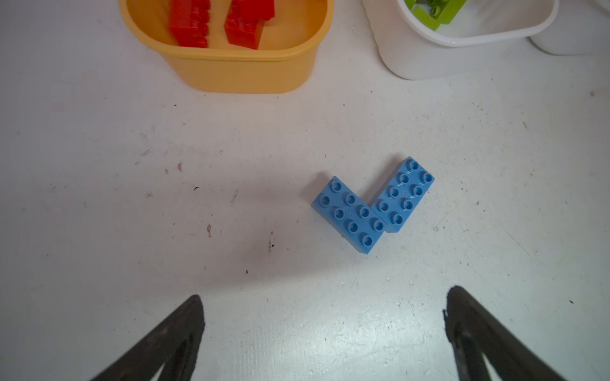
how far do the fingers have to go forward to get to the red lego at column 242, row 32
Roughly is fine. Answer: That'd be 195 millimetres.
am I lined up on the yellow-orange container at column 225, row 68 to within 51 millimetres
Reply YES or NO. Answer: NO.
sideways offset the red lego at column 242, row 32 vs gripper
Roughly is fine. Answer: Estimate: 61 millimetres left.
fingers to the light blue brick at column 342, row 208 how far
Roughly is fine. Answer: It measures 101 millimetres.
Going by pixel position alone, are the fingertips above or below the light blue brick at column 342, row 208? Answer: The fingertips appear below the light blue brick at column 342, row 208 in the camera image.
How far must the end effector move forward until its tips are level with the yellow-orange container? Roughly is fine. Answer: Approximately 136 millimetres.
